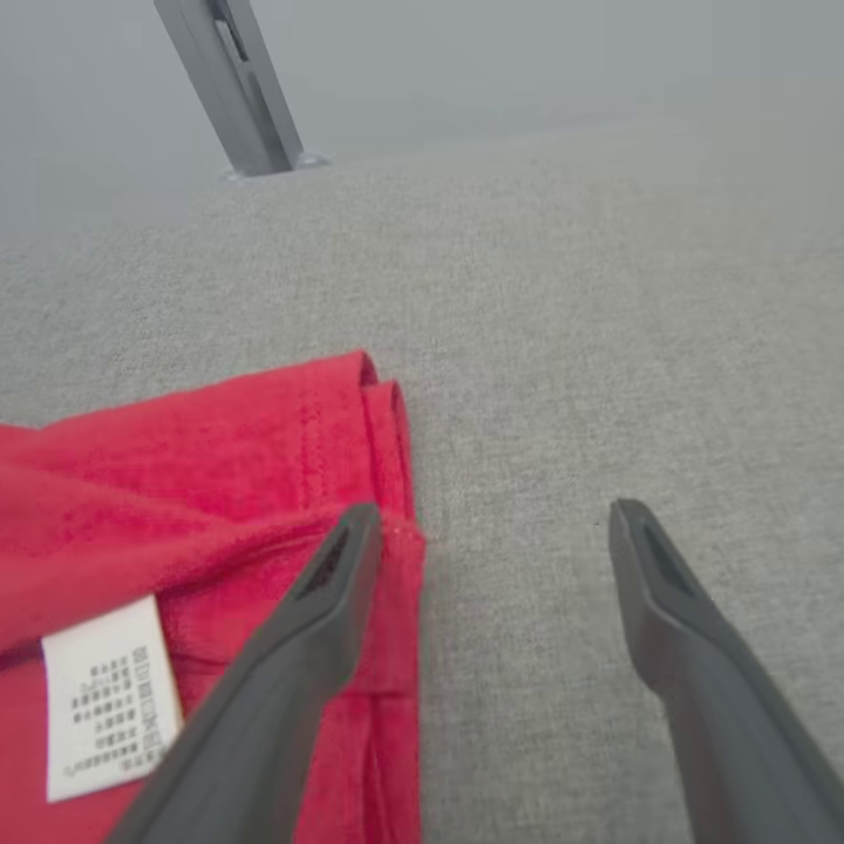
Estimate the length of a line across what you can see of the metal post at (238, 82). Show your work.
True span ≈ 7.4 cm
Endpoints: (199, 100), (273, 67)
Span in the image = √((273 − 199)² + (100 − 67)²) = 81 px
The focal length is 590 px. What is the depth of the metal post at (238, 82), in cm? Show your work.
Depth = focal length × true span ÷ span in the image = 590 × 7.4 ÷ 81 = 53.9 cm
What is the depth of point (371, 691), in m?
0.11
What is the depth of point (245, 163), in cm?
57.0
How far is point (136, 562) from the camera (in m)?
0.11
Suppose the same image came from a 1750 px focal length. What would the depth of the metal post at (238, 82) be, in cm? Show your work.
Depth = focal length × true span ÷ span in the image = 1750 × 7.4 ÷ 81 = 159.9 cm
